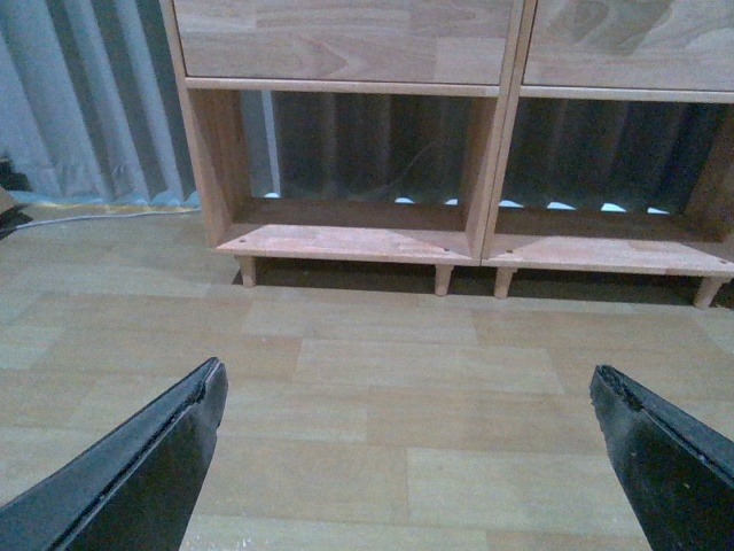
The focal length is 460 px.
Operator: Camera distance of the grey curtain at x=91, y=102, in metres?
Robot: Roughly 1.272 metres from the viewpoint.
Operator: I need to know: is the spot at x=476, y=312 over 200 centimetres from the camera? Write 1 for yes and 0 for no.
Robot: 0
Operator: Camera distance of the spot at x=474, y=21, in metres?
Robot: The spot at x=474, y=21 sits about 0.747 metres away.
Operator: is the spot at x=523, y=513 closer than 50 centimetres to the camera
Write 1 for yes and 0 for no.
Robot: 0
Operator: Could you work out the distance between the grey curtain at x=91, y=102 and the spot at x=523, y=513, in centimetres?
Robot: Close to 143.9 centimetres.
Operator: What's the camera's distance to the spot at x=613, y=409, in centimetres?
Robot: Roughly 9.4 centimetres.
